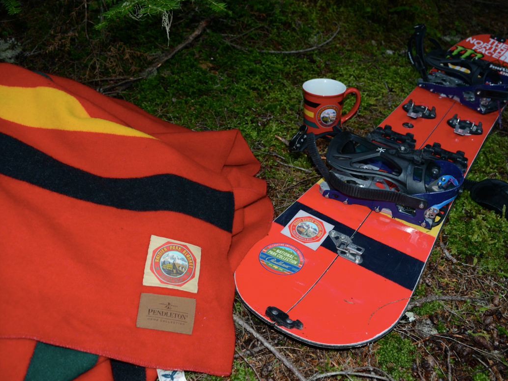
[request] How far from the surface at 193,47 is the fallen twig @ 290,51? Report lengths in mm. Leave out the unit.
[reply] 274
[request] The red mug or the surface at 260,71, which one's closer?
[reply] red mug
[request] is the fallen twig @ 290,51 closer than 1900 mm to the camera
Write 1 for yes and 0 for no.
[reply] 1
